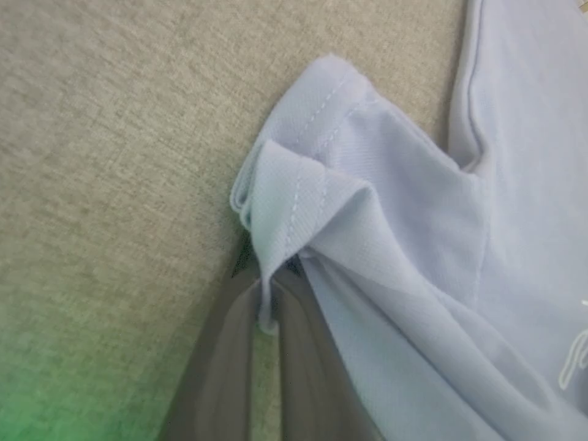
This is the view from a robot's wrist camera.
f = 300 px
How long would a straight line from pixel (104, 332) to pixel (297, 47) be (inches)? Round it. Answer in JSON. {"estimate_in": 4}
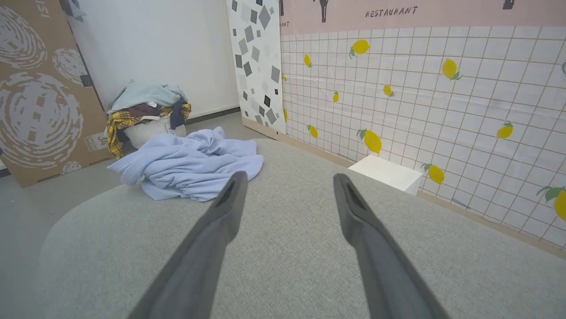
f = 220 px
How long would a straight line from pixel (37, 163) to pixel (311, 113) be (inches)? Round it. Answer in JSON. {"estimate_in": 64}
